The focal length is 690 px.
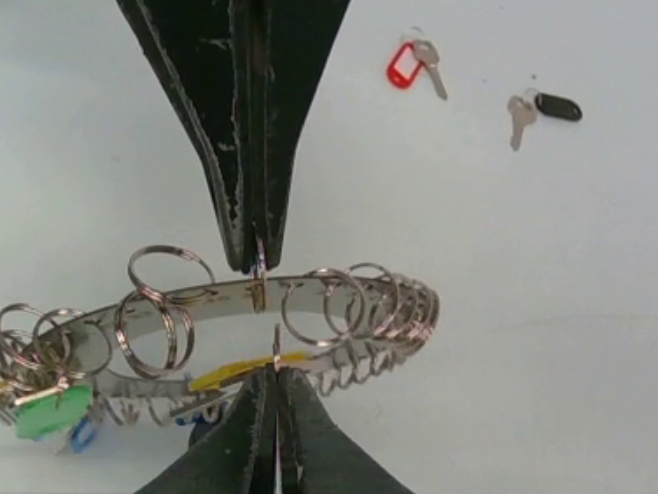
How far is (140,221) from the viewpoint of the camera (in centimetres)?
39.5

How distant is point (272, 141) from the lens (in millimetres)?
142

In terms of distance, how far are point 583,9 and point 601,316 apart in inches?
12.31

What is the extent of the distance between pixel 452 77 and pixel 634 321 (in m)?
0.232

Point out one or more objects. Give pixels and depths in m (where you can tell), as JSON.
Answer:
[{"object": "red key", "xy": [413, 62], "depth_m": 0.543}, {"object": "green tag", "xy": [48, 410], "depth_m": 0.193}, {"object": "keyring", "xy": [214, 298]}]

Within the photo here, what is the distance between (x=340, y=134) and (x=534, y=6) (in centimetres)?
26.9

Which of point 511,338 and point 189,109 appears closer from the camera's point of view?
point 189,109

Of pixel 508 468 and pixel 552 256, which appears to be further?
pixel 552 256

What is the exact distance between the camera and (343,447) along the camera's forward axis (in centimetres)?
9.7

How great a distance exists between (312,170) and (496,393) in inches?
7.45

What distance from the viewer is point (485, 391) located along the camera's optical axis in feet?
1.457

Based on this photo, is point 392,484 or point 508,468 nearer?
point 392,484

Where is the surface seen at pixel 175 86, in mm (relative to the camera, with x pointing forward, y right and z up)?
(133, -30, 31)

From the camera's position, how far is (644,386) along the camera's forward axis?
0.503 metres

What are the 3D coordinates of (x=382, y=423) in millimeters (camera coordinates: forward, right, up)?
(405, 32, -105)

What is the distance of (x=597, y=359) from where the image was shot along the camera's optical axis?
0.495m

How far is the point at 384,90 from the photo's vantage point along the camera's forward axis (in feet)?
1.705

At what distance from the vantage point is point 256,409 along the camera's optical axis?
11.3 cm
